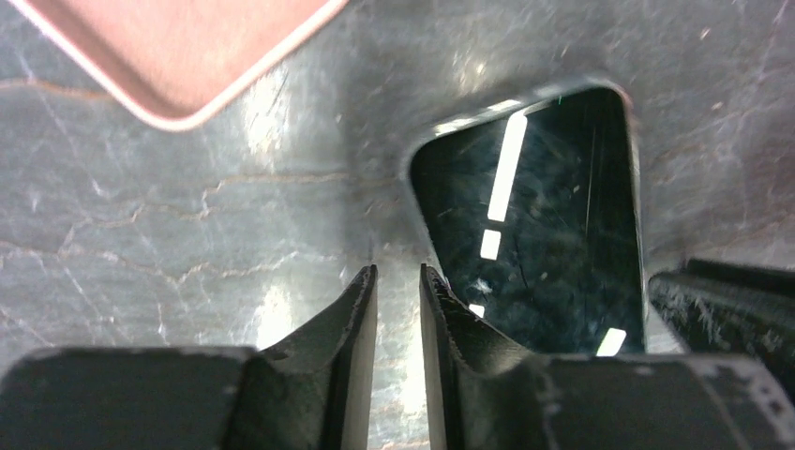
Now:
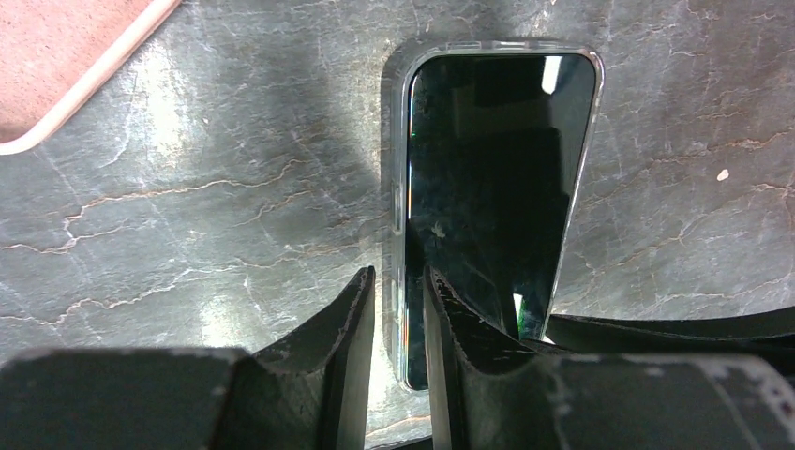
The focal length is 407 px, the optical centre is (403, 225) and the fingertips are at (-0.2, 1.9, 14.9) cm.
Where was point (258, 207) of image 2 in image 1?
[368, 204]
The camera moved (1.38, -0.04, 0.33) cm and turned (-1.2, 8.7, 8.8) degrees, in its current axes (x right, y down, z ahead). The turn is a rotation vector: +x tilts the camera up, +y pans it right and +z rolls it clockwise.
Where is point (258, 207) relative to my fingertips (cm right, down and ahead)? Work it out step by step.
In image 1: (368, 204)
Lens distortion: small
Corrected for the turn = (368, 204) rotated by (1.2, -8.7, -8.8) degrees = (301, 205)
Shift in x = 301 - 258 = 43 px
Pixels from centre = 301 - 403 = -102 px
Depth = (focal length * move right - pixels from centre * move ahead) / shift = (407 * 1.38 - (-102) * 0.33) / 43 = (561.66 - (-33.66)) / 43 = 595.32 / 43 = 13.8 cm
Right of the camera = (x - centre x) * depth / focal length = (258 - 403) * 13.8 / 407 = -4.9 cm
Down from the camera = (y - centre y) * depth / focal length = (207 - 225) * 13.8 / 407 = -0.6 cm
From the fingertips = (right, down, depth) - fingertips = (-4.9, -0.6, 13.8) - (-0.2, 1.9, 14.9) = (-4.7, -2.5, -1.1) cm
Is that point where the fingertips would close? no
